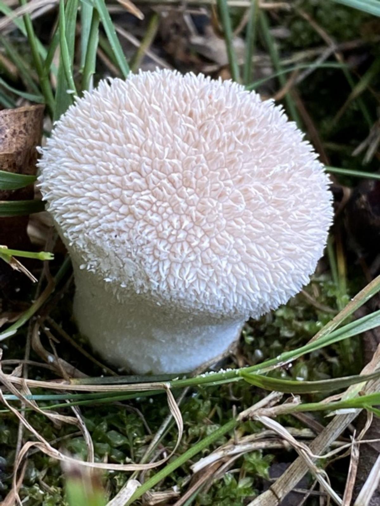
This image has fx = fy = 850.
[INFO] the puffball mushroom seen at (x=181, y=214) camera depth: 4 inches
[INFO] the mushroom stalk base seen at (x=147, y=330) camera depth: 5 inches
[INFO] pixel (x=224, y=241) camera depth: 4 inches
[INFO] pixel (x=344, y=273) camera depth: 6 inches
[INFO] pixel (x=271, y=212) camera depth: 4 inches
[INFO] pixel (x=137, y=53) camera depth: 7 inches
